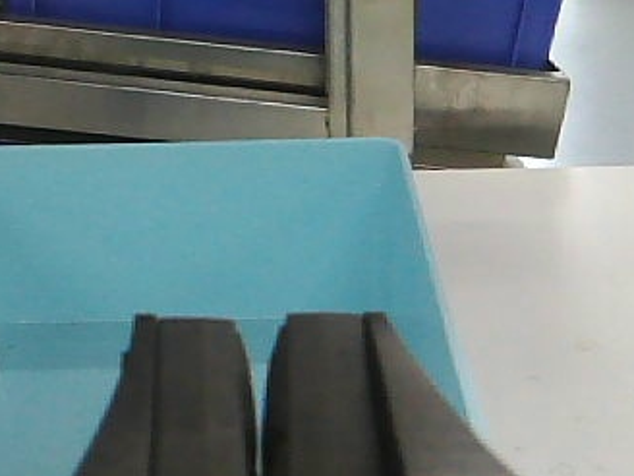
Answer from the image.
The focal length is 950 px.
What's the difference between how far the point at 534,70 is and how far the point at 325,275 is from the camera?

9.4 inches.

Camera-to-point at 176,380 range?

4.0 inches.

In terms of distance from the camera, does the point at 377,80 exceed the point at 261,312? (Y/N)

Y.

